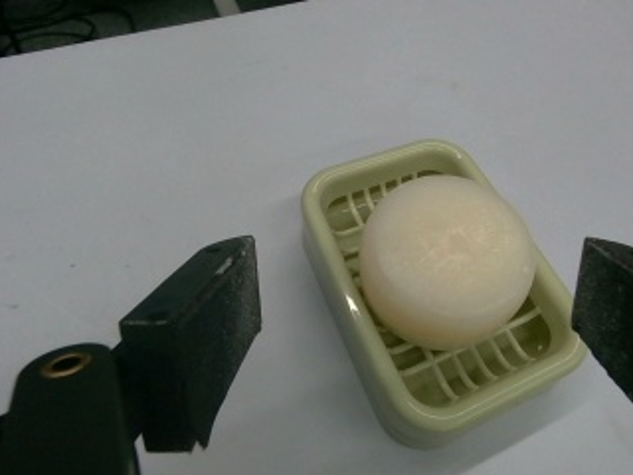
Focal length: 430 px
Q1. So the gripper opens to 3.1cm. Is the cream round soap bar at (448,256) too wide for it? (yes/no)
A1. Yes.

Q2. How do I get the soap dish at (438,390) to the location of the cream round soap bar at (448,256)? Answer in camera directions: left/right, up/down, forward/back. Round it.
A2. Right by 0cm / up by 5cm / back by 1cm.

